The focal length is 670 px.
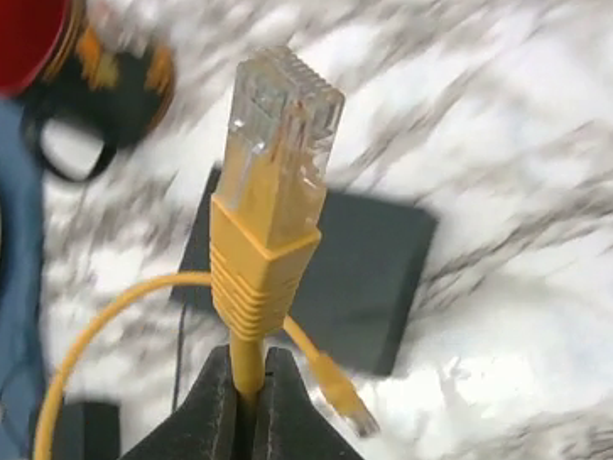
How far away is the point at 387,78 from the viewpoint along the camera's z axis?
435 mm

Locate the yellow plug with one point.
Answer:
(276, 158)

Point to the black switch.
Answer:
[321, 268]

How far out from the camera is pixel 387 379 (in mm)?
384

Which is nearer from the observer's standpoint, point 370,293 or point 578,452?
point 578,452

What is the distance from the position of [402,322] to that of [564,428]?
100mm

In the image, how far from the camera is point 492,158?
388mm

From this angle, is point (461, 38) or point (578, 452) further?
point (461, 38)

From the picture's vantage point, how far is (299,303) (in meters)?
0.394

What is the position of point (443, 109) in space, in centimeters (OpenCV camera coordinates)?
(8.3, -7.3, 41.1)

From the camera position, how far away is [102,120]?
491 millimetres

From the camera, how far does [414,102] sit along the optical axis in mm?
422

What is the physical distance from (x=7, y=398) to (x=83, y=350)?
86 millimetres

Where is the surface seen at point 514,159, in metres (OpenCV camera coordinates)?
(0.117, -0.039, 0.382)

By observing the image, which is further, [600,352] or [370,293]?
[370,293]

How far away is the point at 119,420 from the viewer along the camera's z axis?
0.469 metres

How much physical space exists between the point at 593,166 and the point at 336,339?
0.547 ft

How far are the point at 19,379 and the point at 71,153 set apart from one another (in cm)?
19.6

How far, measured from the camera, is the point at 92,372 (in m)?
0.496
